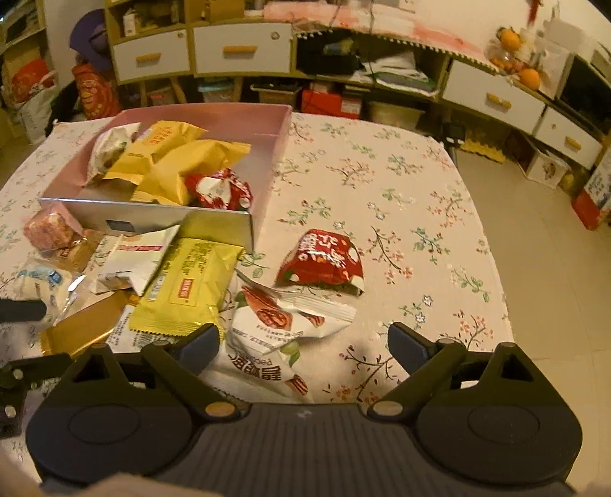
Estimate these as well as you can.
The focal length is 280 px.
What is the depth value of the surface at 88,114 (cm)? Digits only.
98.3
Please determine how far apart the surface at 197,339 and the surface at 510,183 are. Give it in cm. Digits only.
126.5
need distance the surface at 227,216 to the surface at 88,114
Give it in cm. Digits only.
148.2
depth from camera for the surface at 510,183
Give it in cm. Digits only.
91.9
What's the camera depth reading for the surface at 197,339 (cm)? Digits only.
10.4
